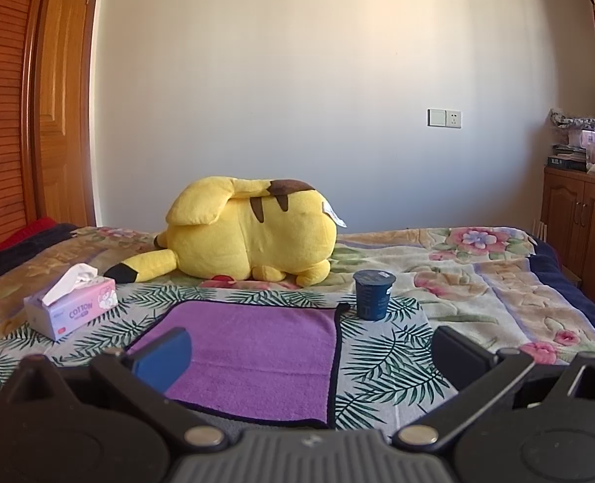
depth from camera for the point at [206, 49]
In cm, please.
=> ~166.9 cm
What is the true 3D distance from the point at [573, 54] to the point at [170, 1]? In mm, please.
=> ~2246 mm
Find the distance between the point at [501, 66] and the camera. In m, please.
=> ~1.482 m
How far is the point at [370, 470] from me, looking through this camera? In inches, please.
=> ~1.9 in
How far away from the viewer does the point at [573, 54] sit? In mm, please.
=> ~1367 mm
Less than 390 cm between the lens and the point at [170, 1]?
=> Yep
